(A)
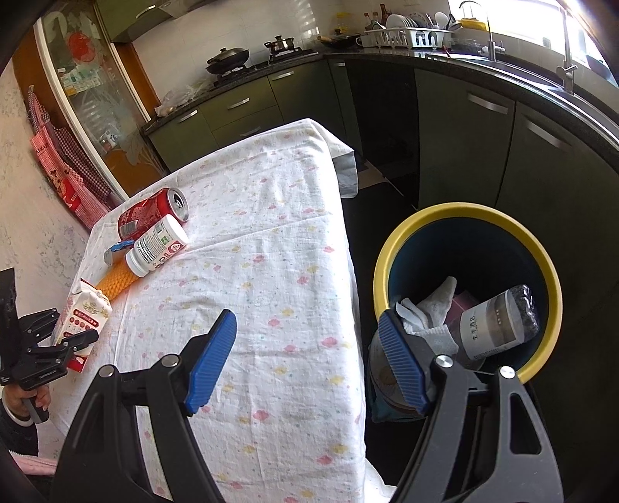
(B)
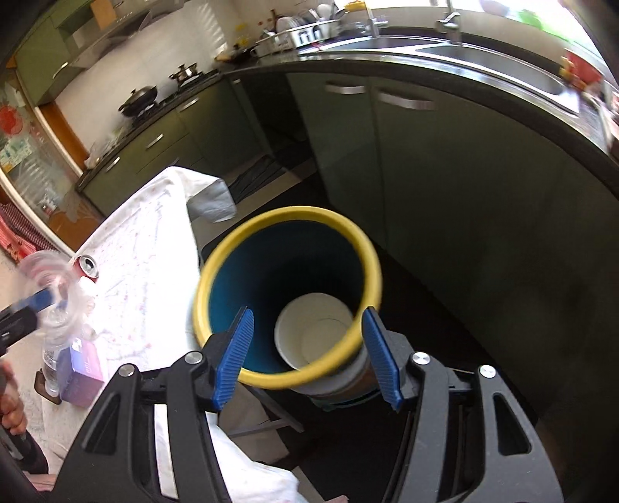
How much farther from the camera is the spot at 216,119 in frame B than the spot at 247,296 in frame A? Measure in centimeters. 112.7 centimeters
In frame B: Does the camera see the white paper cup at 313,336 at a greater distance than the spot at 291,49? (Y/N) N
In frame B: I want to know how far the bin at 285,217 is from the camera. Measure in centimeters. 33.5 centimeters
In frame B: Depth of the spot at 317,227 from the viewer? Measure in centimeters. 32.8 centimeters
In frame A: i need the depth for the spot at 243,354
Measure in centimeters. 17.3 centimeters
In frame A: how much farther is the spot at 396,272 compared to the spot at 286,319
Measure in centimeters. 8.5 centimeters
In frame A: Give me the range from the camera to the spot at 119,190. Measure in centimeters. 85.5 centimeters
